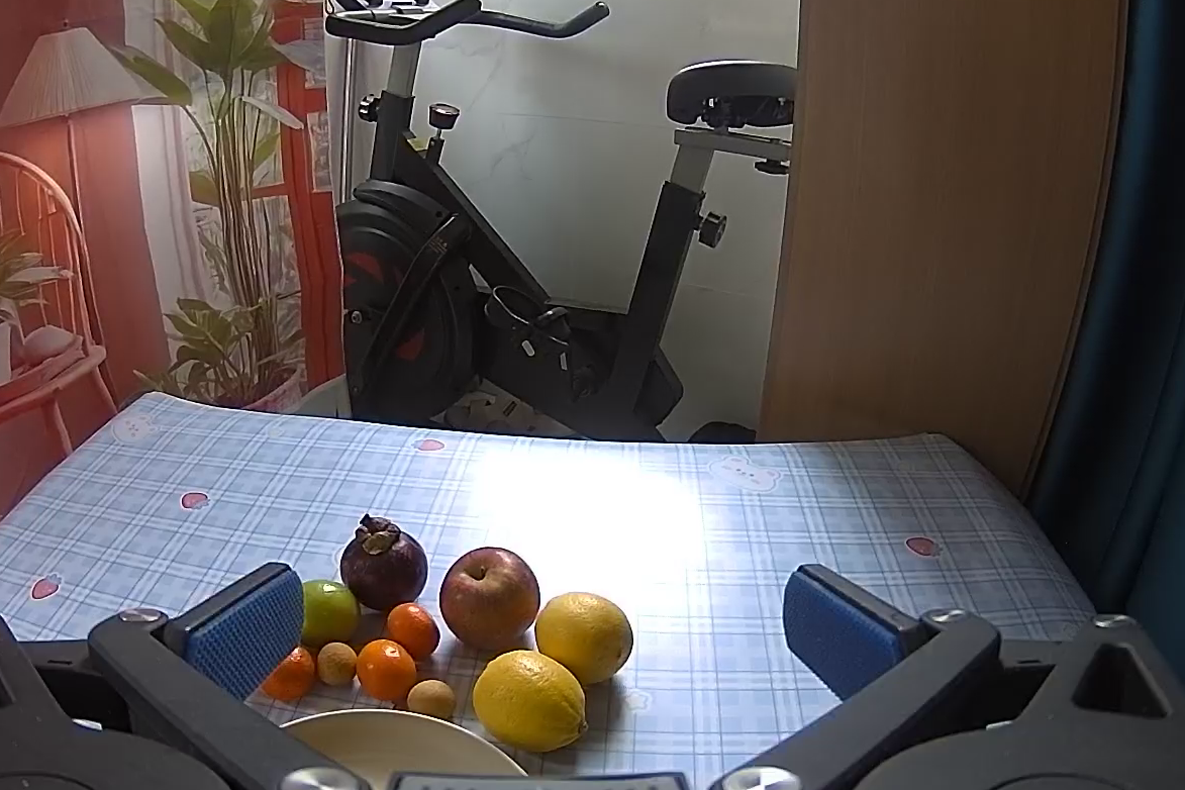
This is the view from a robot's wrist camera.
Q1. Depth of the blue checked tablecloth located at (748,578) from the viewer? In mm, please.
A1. The blue checked tablecloth located at (748,578) sits about 540 mm away.

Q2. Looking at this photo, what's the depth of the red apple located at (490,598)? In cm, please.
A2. The camera is 45.8 cm from the red apple located at (490,598).

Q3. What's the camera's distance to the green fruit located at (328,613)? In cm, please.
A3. It's roughly 46.1 cm from the lens.

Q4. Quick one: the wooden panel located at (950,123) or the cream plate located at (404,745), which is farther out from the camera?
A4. My answer is the wooden panel.

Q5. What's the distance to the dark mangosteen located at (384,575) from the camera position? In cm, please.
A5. The depth is 49.1 cm.

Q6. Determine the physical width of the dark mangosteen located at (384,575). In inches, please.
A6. Best guess: 2.4 in.

